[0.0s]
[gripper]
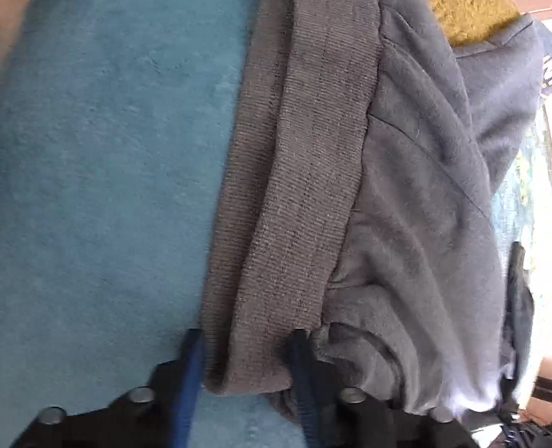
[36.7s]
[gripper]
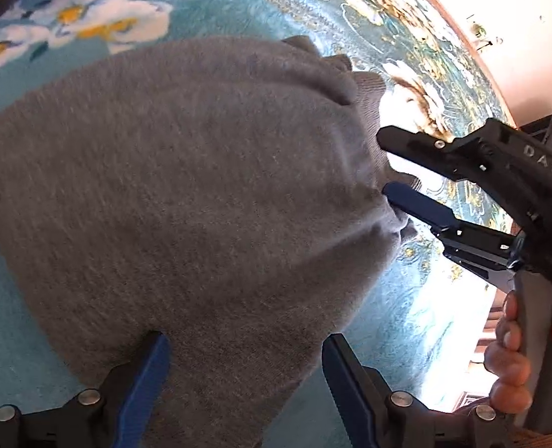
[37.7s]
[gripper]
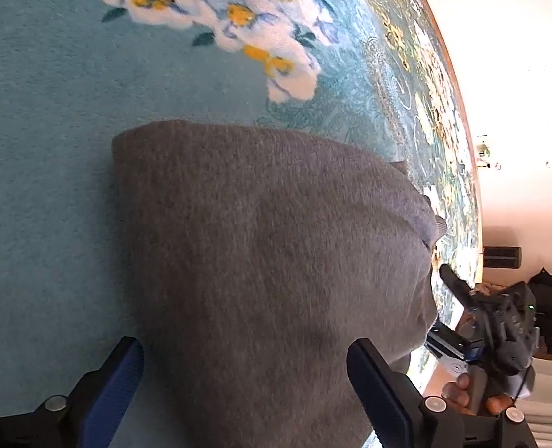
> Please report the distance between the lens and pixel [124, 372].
about 7.7 centimetres
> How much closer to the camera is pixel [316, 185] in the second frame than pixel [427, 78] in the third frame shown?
28.8 centimetres
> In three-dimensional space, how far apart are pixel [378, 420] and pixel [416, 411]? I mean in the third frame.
about 1.6 centimetres
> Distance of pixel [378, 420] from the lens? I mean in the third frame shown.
about 7.9 centimetres
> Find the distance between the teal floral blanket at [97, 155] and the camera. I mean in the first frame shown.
about 10.2 centimetres
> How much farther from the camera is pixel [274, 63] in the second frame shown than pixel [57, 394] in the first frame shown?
7.5 centimetres
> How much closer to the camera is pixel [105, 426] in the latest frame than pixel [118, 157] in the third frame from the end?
4.4 centimetres
